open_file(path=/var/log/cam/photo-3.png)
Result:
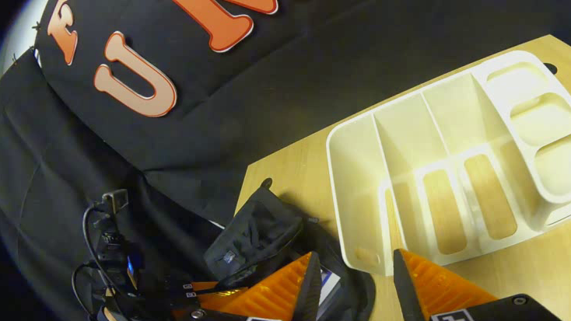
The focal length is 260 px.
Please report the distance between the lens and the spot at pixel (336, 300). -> approximately 35.3 centimetres
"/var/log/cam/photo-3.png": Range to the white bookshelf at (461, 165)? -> approximately 34.1 centimetres
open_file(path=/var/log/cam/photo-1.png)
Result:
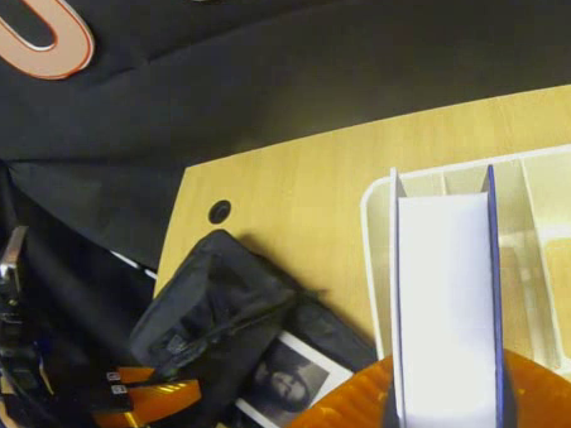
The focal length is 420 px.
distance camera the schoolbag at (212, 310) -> approximately 54.5 centimetres
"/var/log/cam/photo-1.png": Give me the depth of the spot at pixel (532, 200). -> approximately 37.7 centimetres
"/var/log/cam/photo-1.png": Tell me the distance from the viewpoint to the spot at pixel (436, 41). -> approximately 45.9 centimetres
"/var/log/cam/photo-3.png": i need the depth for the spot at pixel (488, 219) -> approximately 27.1 centimetres
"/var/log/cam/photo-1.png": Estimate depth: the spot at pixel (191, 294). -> approximately 56.6 centimetres
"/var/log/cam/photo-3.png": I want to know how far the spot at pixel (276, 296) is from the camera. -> approximately 10.0 centimetres
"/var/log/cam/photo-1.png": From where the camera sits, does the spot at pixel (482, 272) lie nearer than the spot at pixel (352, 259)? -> yes
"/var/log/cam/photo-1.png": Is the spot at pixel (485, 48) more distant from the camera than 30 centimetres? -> yes
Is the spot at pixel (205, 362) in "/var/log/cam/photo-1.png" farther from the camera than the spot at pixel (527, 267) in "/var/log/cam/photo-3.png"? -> yes
